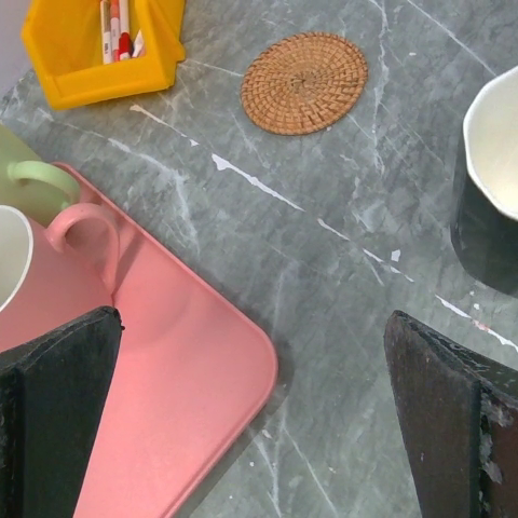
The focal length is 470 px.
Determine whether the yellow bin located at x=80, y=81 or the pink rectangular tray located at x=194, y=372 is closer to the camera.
the pink rectangular tray
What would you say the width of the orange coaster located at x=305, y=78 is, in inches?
4.2 in
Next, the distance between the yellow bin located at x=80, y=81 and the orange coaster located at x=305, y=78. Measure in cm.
20.0 cm
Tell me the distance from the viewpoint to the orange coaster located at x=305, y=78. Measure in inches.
15.3 in
